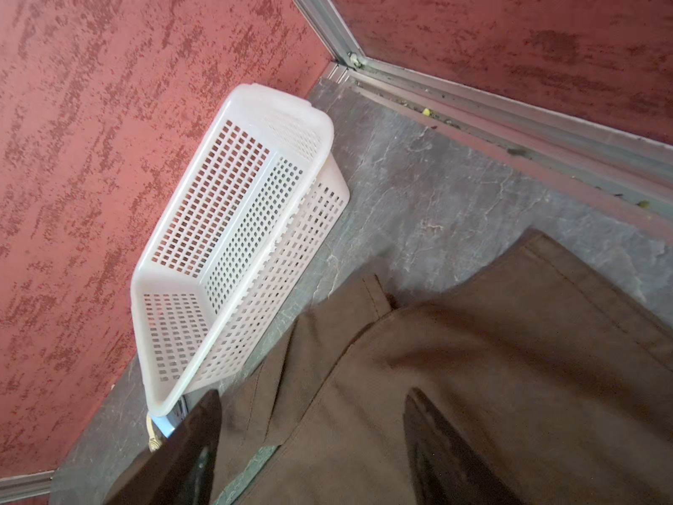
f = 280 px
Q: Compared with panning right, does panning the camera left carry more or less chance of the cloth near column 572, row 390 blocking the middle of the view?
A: Less
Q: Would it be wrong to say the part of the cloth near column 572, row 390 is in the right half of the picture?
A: No
